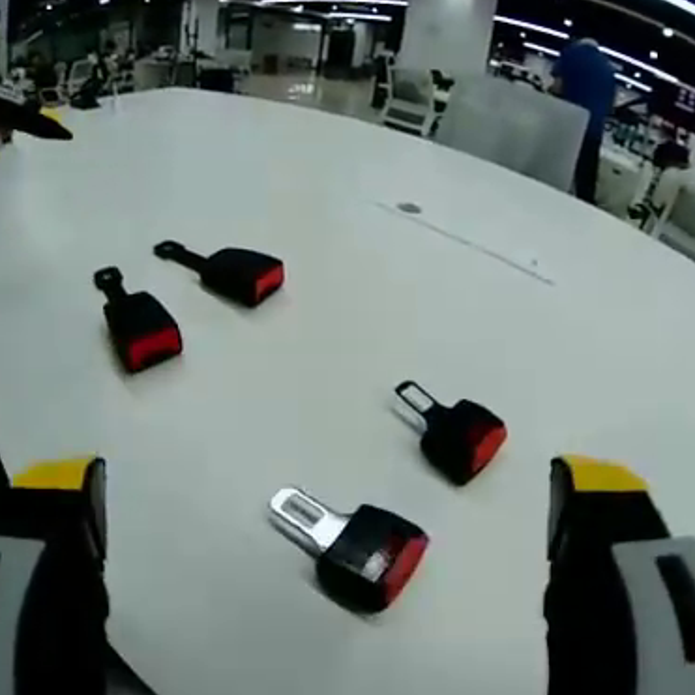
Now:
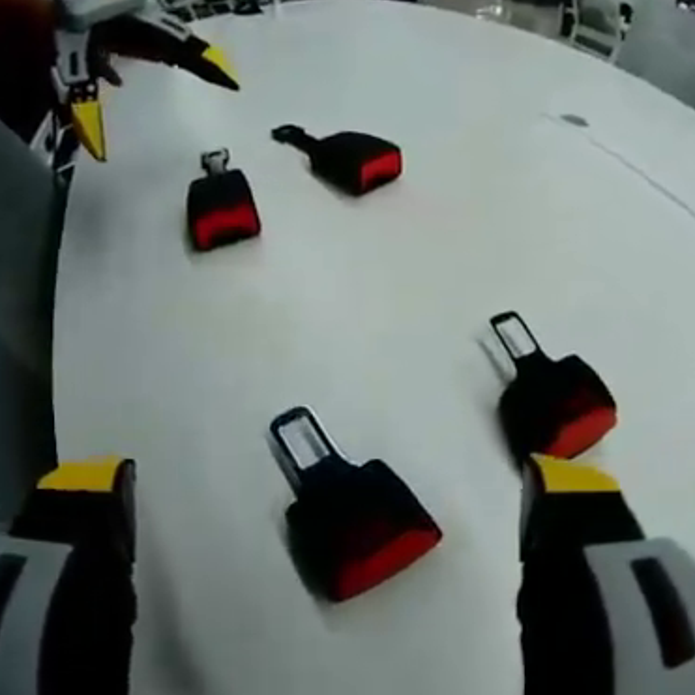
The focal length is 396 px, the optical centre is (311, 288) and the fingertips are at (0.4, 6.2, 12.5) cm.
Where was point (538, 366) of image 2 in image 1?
[440, 414]
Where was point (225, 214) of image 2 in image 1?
[153, 338]
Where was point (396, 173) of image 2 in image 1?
[280, 283]
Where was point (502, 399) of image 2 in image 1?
[422, 445]
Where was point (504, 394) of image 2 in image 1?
[422, 441]
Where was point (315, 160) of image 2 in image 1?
[205, 276]
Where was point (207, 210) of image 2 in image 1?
[134, 335]
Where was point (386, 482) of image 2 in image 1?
[381, 517]
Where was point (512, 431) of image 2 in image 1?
[439, 465]
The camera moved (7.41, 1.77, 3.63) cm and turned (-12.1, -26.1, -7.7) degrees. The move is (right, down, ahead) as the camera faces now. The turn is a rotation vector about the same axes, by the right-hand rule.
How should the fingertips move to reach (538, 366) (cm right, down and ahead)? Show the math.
Same point in image 1: (440, 414)
Lens distortion: too large to triangulate
Depth ≈ 16.3 cm
Right of the camera ≈ 10.7 cm
Down from the camera ≈ 3.7 cm
From the fingertips = (right, down, depth) - fingertips = (10.7, 3.7, 16.3) - (0.4, 6.2, 12.5) = (10.3, -2.5, 3.8) cm
Would closing now pinch that exact spot? no
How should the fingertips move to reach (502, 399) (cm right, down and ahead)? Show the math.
Same point in image 1: (422, 445)
Lens distortion: too large to triangulate
Depth ≈ 16.7 cm
Right of the camera ≈ 9.1 cm
Down from the camera ≈ 5.3 cm
From the fingertips = (right, down, depth) - fingertips = (9.1, 5.3, 16.7) - (0.4, 6.2, 12.5) = (8.7, -0.9, 4.2) cm
Would closing now pinch that exact spot? no
